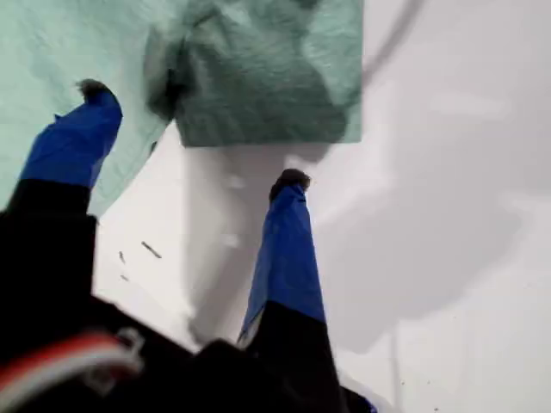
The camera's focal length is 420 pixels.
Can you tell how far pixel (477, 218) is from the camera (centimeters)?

22.3 centimeters

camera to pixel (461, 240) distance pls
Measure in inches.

9.1 inches

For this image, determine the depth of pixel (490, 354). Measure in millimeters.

271 millimeters

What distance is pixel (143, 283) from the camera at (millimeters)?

306 millimeters

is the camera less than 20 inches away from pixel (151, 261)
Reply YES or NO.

YES

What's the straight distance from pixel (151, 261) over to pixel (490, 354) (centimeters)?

23.1 centimeters

